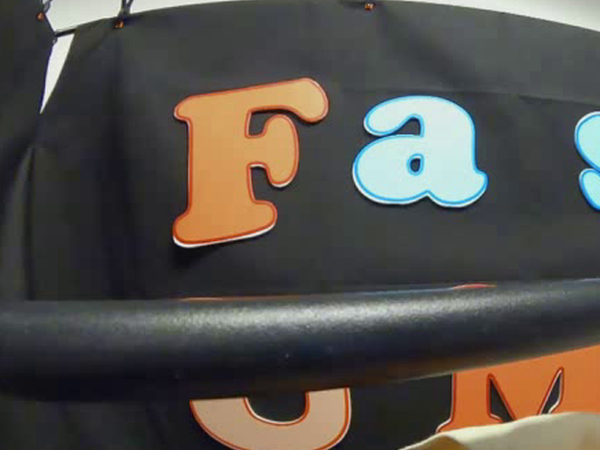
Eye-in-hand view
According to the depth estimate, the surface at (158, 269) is 69.3 centimeters from the camera.
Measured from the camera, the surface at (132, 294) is 69.2 centimeters away.
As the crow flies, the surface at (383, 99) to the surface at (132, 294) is 57.3 centimeters.
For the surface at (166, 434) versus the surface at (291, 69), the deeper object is the surface at (291, 69).
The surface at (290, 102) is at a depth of 76.1 centimeters.
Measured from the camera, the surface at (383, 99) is 76.0 centimeters away.
